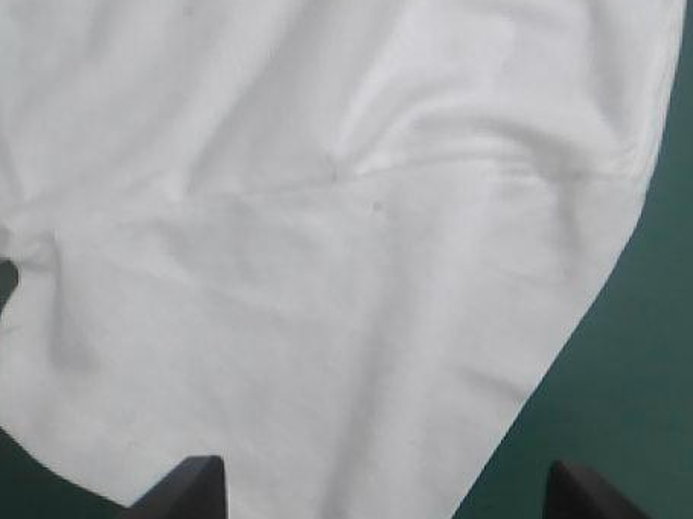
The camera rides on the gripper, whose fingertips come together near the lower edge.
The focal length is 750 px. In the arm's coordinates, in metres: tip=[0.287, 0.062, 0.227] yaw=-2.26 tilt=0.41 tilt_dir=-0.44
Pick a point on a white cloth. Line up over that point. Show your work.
White cloth: at (311, 221)
Spot straight below the gripper: (421, 421)
Error right in the picture ≈ -0.042 m
Error up in the picture ≈ 0.072 m
Picture right, in the arm's axes = (cos(yaw), sin(yaw)) = (cos(-2.26), sin(-2.26)) = (-0.636, -0.772)
Picture up, in the arm's axes = (-sin(yaw), cos(yaw)) = (0.772, -0.636)
Move = error right · picture right + error up · picture up = -0.042 · (-0.636, -0.772) + 0.072 · (0.772, -0.636) = (0.082, -0.013) m
Target = tip + move = (0.287, 0.062) + (0.082, -0.013) = (0.369, 0.049) m
Length of the move = √(0.082² + (-0.013)²) = 0.083 m
Lined up to begin with (within 0.02 m)? 0.083 ≥ 0.02, so no
